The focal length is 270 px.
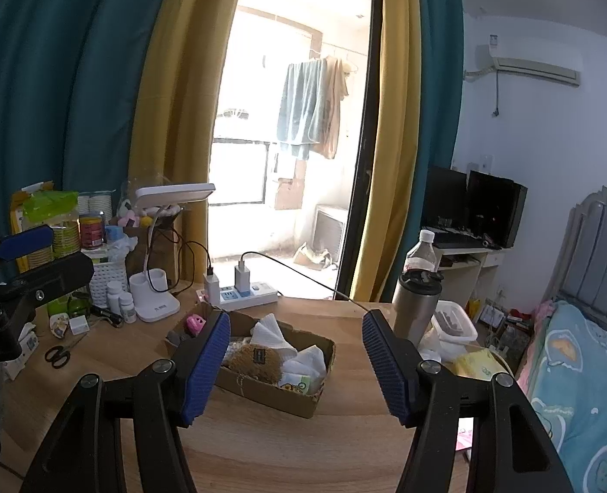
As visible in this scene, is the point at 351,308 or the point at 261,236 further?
the point at 261,236

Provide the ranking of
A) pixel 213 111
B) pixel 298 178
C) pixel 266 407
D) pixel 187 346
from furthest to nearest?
pixel 298 178 → pixel 213 111 → pixel 266 407 → pixel 187 346

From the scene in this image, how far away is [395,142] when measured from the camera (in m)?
0.971

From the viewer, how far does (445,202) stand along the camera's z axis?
157.0cm

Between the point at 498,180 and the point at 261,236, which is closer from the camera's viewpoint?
the point at 498,180

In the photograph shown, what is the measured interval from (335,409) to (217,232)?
2.109 meters

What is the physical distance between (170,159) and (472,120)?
7.163 ft

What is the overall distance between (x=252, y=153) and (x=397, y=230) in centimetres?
148.1

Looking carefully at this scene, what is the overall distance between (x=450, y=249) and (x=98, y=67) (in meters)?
1.607

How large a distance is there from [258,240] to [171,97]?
1976 mm

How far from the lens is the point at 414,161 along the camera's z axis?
1058 millimetres

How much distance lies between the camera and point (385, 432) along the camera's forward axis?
313mm

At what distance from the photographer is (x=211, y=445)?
26.7 cm

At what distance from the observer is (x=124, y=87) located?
525 millimetres

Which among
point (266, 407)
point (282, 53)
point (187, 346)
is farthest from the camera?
point (282, 53)

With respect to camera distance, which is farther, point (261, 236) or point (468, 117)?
point (261, 236)

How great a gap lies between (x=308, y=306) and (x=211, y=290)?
23.7 cm

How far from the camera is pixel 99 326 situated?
41.7cm

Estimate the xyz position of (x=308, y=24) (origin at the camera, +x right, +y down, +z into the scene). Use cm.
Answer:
(5.9, -185.4, 165.4)

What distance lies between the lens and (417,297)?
1.402ft

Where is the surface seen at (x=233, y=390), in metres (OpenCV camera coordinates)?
(-0.106, 0.222, 0.357)

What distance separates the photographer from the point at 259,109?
5.868 feet

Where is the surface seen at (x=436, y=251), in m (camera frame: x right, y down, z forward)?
(0.665, 0.027, 1.217)
